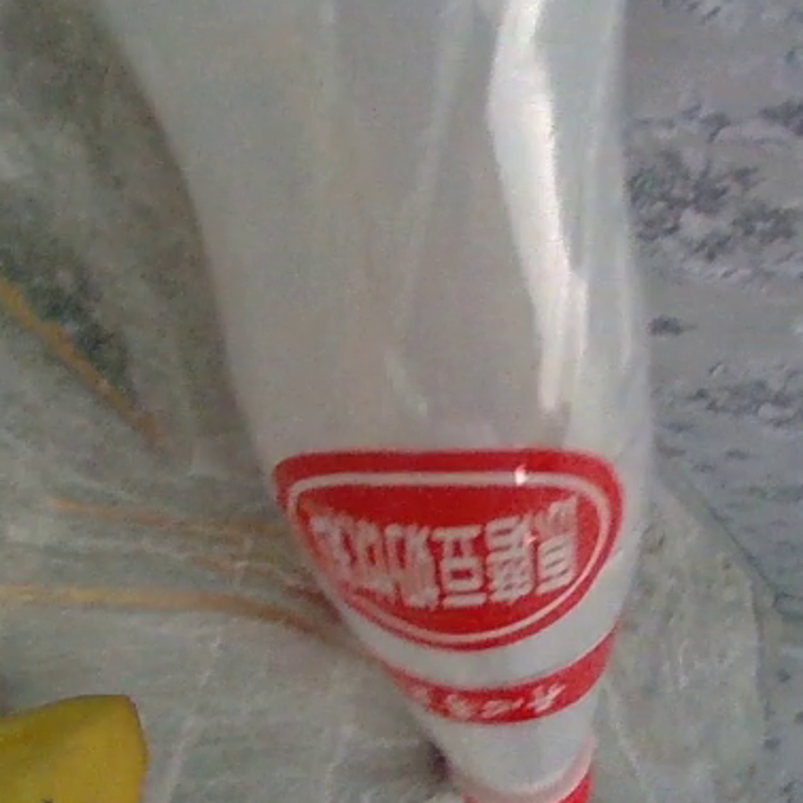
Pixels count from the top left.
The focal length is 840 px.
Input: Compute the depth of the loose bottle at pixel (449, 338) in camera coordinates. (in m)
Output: roughly 0.078 m
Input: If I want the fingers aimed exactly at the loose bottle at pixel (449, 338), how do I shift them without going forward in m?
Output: 0.003 m left, 0.045 m up
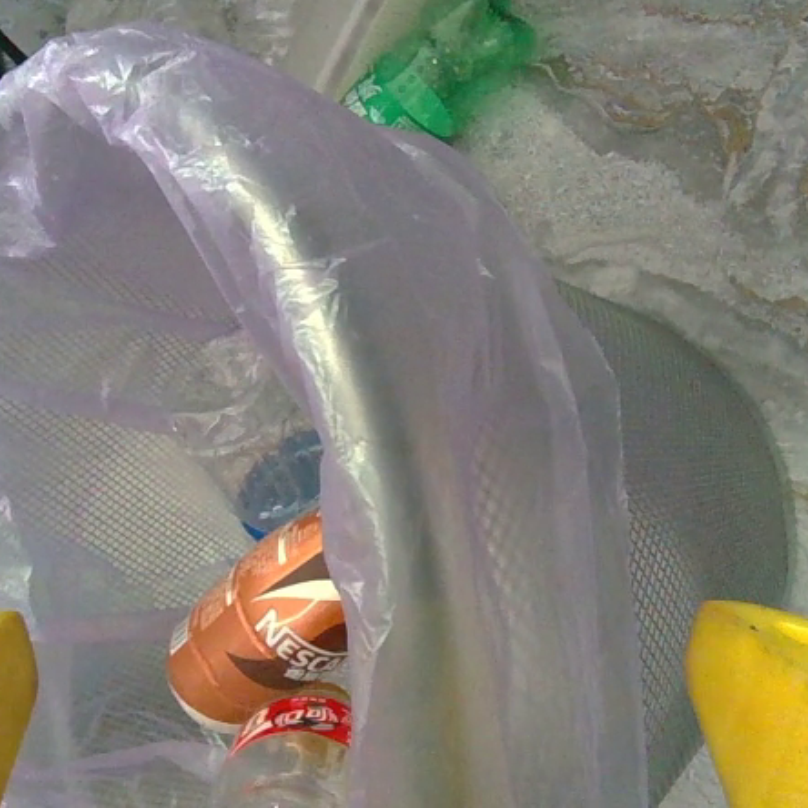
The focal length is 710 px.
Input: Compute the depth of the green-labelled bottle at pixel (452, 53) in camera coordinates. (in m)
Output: roughly 0.371 m
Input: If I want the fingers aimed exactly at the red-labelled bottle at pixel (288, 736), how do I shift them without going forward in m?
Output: 0.022 m left, 0.134 m down
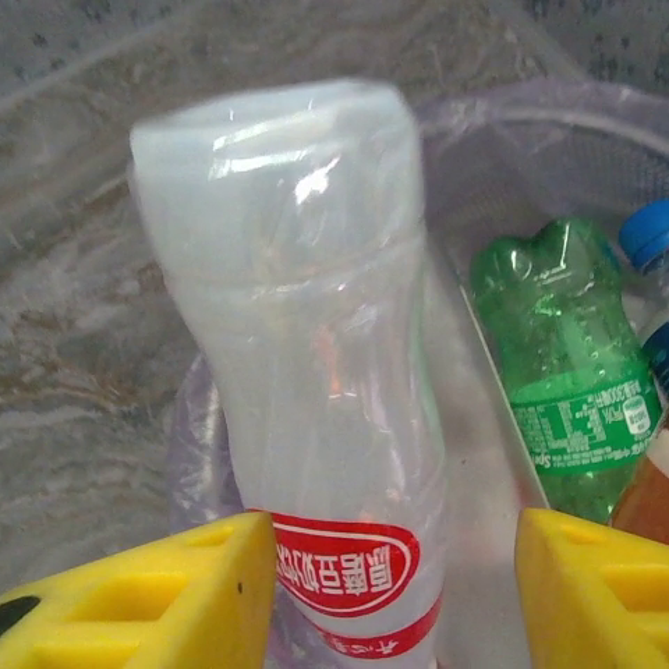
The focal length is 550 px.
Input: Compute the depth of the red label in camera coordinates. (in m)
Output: roughly 0.126 m
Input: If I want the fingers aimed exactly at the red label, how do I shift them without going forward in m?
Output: 0.011 m left, 0.031 m down
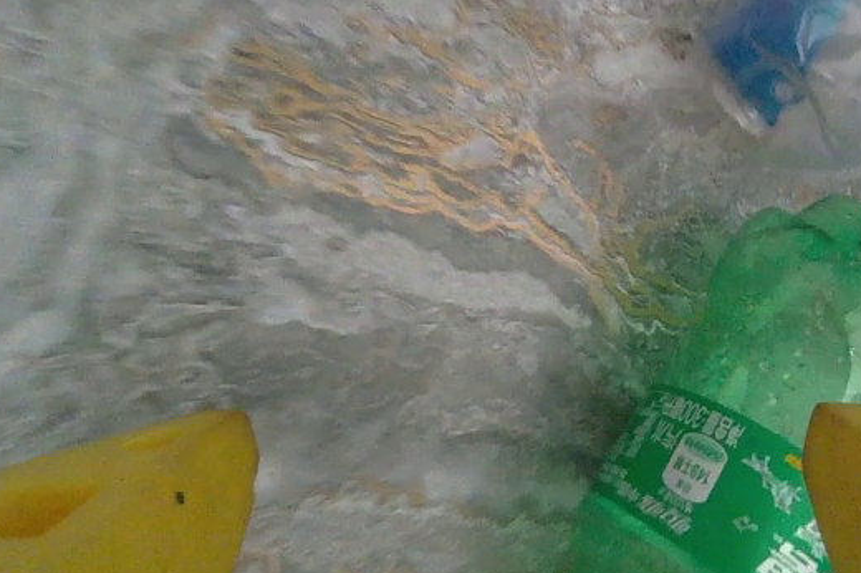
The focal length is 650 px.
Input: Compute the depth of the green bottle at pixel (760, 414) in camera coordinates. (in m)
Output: roughly 0.144 m
